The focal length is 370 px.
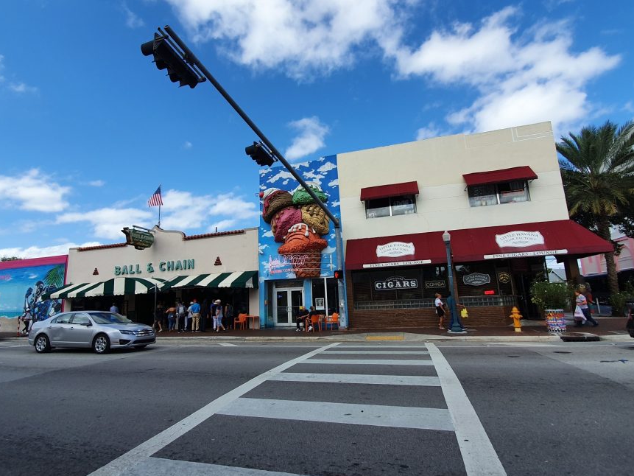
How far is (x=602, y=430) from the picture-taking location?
162 inches

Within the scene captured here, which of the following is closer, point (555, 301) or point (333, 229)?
point (555, 301)

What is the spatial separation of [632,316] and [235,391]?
1044 centimetres

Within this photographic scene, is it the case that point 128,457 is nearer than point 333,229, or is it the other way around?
point 128,457

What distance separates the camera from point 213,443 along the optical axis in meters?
4.00

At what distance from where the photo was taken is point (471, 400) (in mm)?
5318

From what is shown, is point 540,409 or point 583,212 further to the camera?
point 583,212

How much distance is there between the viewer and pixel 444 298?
18246mm

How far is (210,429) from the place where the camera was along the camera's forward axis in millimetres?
4423

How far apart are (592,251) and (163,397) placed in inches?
677

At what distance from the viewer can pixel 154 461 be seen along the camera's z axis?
3.59m

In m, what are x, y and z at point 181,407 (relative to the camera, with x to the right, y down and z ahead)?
(-2.00, 2.50, 5.39)

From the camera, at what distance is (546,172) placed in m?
18.5

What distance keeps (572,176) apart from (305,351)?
20.1m

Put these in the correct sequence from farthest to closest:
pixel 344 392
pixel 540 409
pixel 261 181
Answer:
pixel 261 181, pixel 344 392, pixel 540 409

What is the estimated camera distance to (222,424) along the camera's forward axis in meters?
4.59

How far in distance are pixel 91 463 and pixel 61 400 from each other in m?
3.13

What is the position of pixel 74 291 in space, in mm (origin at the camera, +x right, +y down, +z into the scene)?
(-15519, 3429, 23378)

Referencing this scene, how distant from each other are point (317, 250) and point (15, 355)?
13.2 m

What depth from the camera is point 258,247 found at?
21.6 m

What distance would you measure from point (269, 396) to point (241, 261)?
1644 centimetres

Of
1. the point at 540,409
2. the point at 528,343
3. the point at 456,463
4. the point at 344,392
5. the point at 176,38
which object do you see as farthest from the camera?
the point at 528,343

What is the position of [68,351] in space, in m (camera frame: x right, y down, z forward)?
(-8.83, 4.06, 12.97)
